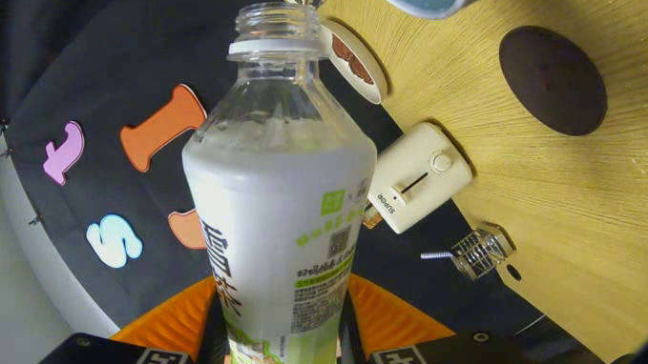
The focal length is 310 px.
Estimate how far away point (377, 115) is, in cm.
72.5
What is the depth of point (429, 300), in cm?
70.7
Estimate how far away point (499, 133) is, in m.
0.29
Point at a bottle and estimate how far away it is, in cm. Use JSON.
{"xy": [277, 153], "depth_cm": 7.8}
